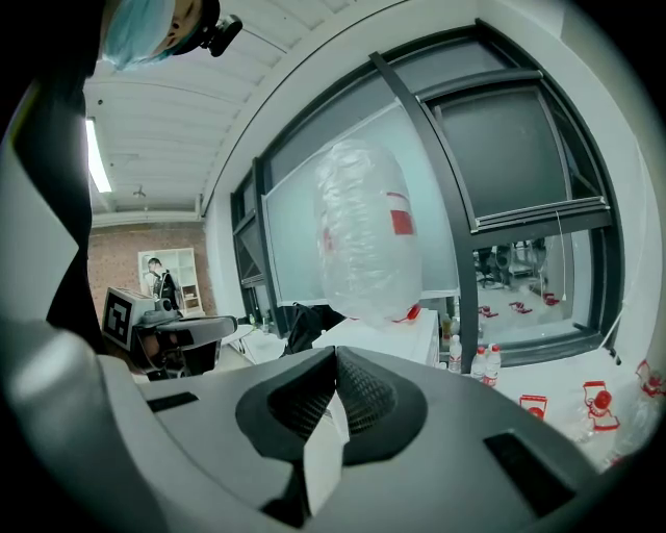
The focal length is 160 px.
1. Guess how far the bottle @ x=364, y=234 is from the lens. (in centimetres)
Roughly 33.0 cm
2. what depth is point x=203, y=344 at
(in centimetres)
Roughly 14.7 cm
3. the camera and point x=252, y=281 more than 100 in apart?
No
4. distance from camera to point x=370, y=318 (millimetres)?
Roughly 350 mm
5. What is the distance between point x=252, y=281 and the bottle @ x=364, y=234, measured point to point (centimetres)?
Roughly 213.0 cm
